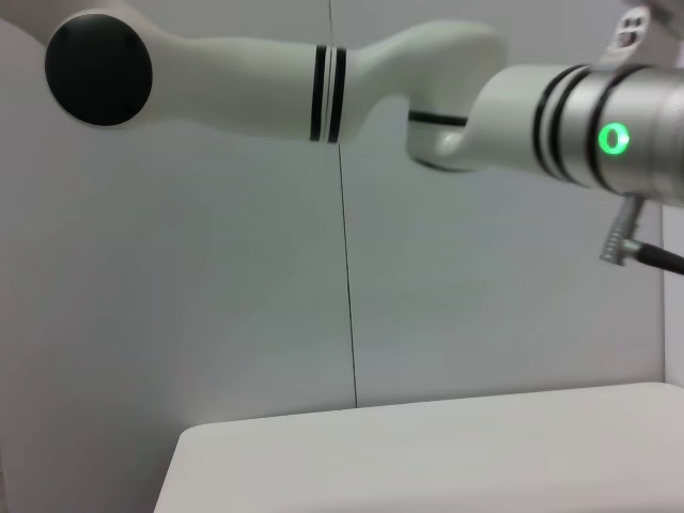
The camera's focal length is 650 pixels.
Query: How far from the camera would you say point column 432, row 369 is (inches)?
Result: Roughly 31.7 in.
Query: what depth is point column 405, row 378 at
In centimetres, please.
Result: Roughly 80.4 cm.
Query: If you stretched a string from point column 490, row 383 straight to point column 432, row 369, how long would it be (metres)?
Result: Roughly 0.077 m.
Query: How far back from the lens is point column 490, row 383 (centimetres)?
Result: Roughly 81.8 cm.
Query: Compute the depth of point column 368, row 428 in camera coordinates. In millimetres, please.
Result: Roughly 753 mm.
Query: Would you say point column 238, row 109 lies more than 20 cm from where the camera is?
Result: Yes.
